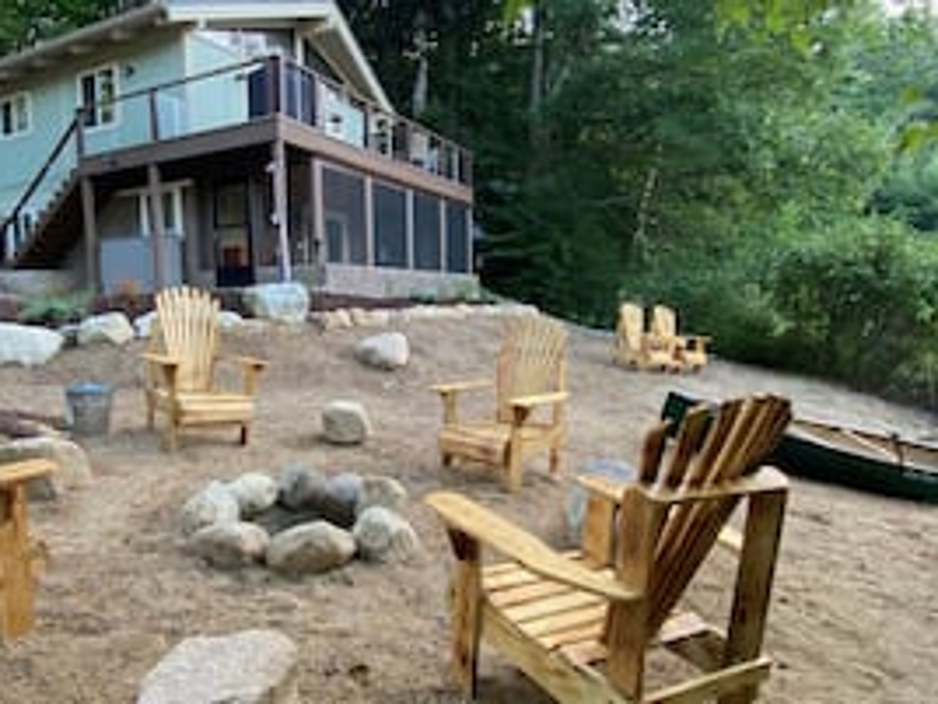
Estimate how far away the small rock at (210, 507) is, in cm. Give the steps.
Edge pixels: (179, 518), (239, 501)
Actual span ≈ 28.8 cm
Span in pixels = sqrt((239 - 179)^2 + (518 - 501)^2) = 62 px
Focal length ≈ 750 px
Distance = focal length * actual span / span in pixels = 750 * 28.8 / 62 = 348.4 cm
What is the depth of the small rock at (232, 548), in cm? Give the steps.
Edge pixels: (185, 546), (269, 540)
Actual span ≈ 35.3 cm
Span in pixels = sqrt((269 - 185)^2 + (546 - 540)^2) = 84 px
Distance = focal length * actual span / span in pixels = 750 * 35.3 / 84 = 315.2 cm
